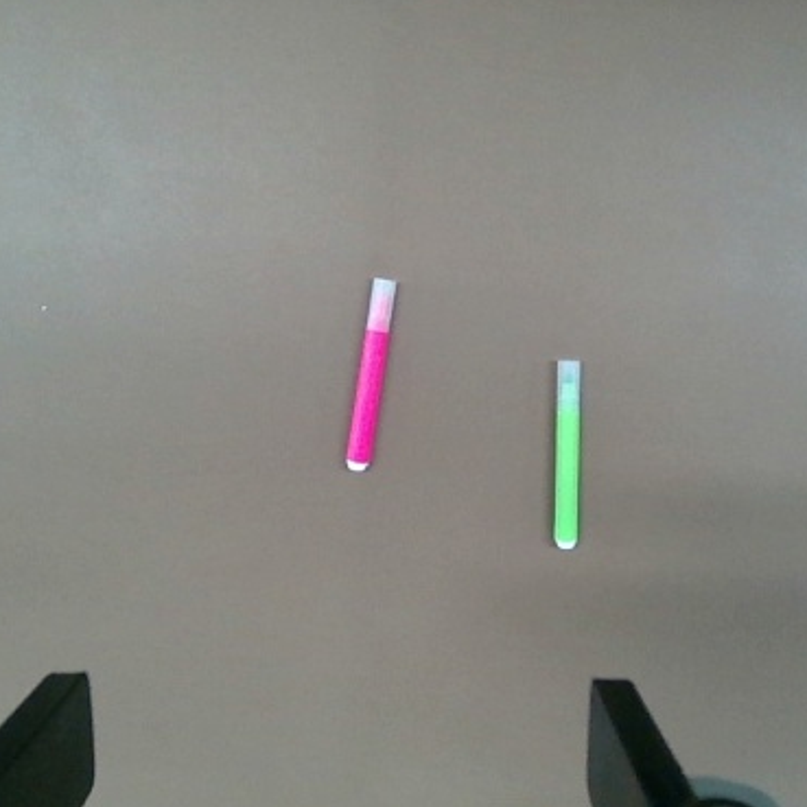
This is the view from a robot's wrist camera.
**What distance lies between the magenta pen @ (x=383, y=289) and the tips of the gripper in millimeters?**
436 millimeters away.

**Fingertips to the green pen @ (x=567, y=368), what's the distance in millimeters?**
I estimate 445 millimeters.

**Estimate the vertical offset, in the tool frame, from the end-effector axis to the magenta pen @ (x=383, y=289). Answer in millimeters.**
Shift 81 millimeters up.

